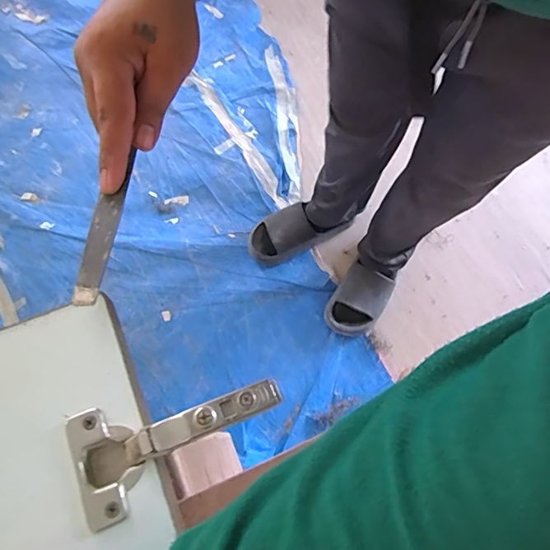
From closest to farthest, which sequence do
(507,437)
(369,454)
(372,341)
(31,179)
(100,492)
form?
(507,437), (369,454), (100,492), (372,341), (31,179)

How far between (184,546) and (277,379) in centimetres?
86.5

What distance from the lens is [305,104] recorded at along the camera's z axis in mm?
1242

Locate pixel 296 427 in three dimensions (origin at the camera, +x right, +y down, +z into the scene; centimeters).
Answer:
(4.7, 32.8, 99.8)

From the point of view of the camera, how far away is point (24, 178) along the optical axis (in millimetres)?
1166

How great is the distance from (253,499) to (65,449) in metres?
0.129

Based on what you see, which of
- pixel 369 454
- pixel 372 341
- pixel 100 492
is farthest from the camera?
pixel 372 341

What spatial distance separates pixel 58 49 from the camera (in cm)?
125.6

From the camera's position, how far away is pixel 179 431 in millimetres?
255

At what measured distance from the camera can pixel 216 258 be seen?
3.676 ft

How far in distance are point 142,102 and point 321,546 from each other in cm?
27.4

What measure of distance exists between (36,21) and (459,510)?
1.558m

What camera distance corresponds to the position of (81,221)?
3.712 feet

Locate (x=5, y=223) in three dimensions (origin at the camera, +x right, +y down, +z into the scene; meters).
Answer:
(-0.654, -0.125, 1.126)

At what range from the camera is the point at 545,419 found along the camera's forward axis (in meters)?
0.139

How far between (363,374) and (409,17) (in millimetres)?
735

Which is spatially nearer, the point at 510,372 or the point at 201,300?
the point at 510,372

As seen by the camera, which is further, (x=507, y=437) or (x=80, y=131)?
(x=80, y=131)

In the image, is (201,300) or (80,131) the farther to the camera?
(80,131)

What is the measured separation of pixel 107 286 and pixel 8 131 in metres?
0.505

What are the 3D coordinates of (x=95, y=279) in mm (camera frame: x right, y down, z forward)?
(-107, 3, 278)

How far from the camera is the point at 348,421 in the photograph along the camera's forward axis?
0.198m

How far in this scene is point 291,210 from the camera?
1.111 metres
